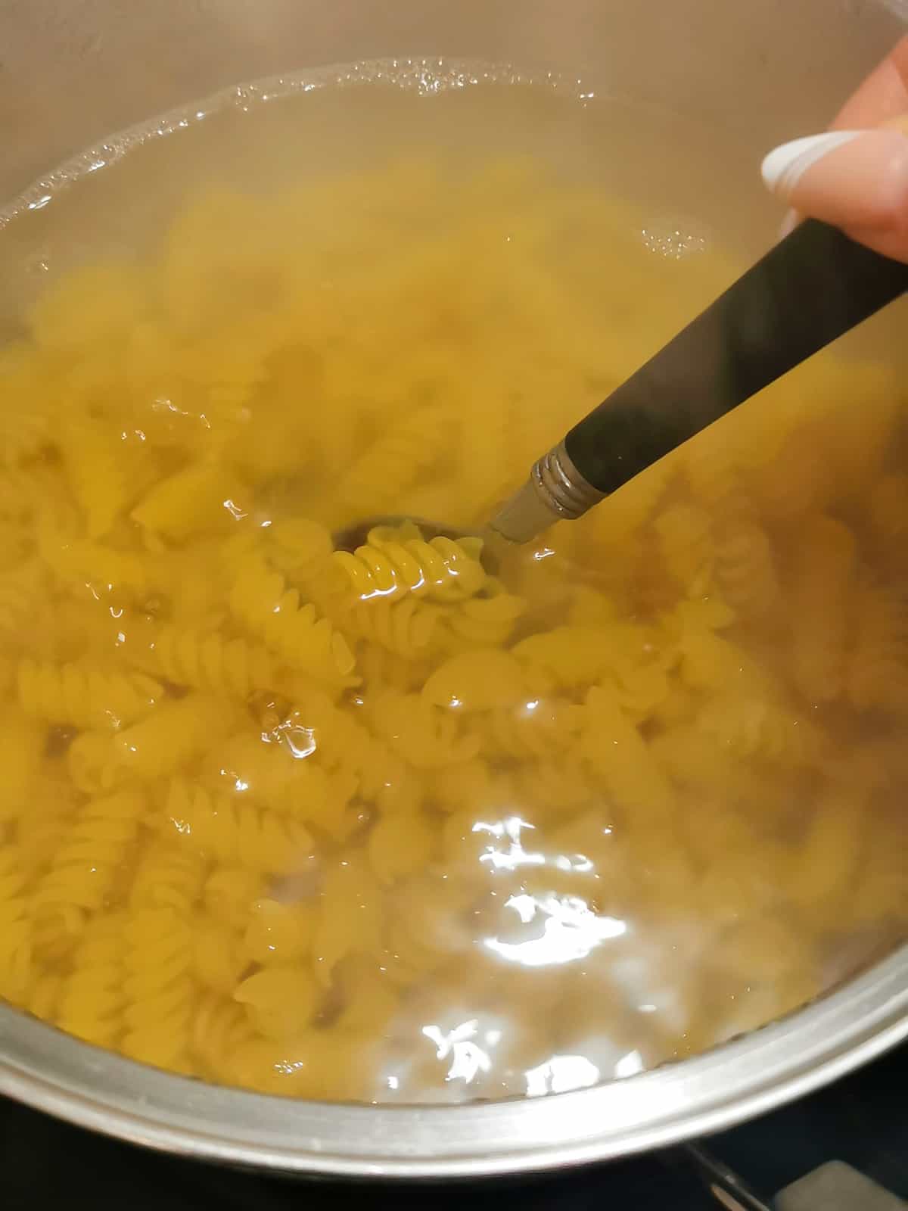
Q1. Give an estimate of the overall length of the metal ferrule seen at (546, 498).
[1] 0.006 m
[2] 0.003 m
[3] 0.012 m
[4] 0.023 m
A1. 4

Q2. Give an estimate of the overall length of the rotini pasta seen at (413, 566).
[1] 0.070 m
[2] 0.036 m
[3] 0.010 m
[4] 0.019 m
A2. 2

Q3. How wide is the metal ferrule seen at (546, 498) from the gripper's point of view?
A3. 0.013 m

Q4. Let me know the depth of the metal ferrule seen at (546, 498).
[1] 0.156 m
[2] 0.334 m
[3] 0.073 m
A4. 2

